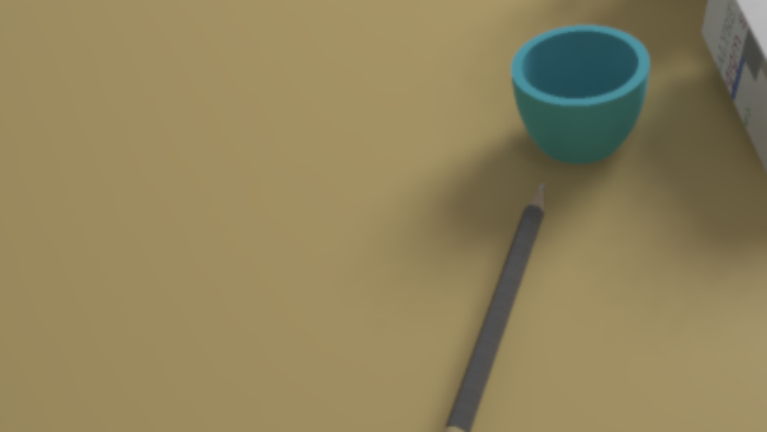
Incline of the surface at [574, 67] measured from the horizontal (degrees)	80 degrees
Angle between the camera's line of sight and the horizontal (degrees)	44 degrees
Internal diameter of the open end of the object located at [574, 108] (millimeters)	46 mm
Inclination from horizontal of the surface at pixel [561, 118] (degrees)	87 degrees
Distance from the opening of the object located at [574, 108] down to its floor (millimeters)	34 mm
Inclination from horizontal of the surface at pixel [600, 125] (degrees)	84 degrees
